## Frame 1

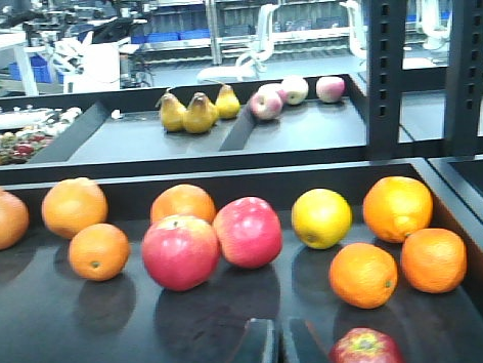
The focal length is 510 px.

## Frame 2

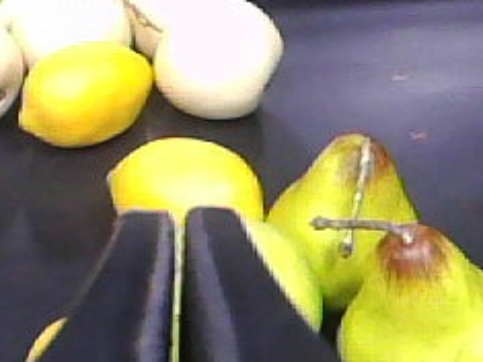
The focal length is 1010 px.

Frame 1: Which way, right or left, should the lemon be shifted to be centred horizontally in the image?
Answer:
left
